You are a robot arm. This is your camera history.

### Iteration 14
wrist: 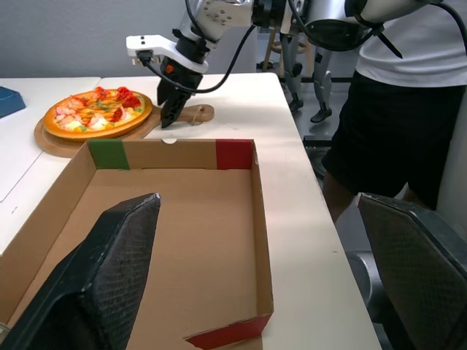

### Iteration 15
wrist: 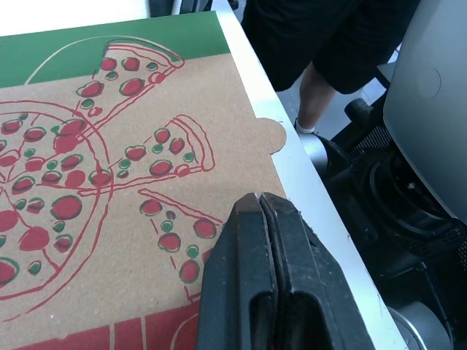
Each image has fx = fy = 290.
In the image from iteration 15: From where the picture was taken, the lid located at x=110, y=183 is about 11.4 cm away.
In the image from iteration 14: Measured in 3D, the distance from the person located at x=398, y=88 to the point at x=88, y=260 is 68.9 cm.
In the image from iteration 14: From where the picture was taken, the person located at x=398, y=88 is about 60.0 cm away.
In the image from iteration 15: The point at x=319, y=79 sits 90.0 cm from the camera.
